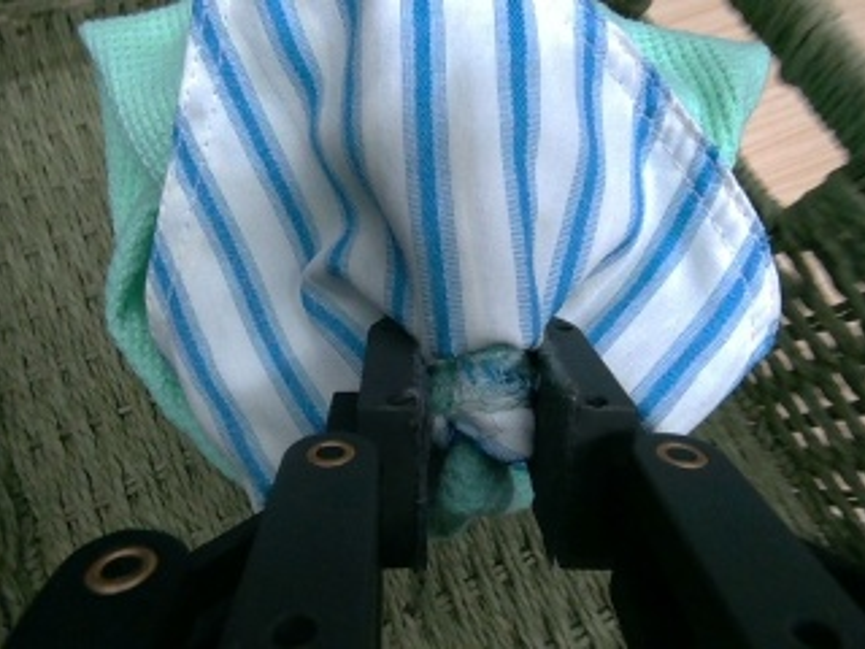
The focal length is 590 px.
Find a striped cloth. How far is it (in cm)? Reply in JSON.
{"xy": [450, 171], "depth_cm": 8.4}
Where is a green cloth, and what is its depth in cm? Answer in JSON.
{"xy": [712, 68], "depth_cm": 10.7}
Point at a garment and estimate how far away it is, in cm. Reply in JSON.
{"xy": [301, 90], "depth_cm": 9.4}
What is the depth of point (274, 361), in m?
0.096
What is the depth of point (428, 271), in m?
0.087
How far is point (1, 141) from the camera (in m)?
0.242
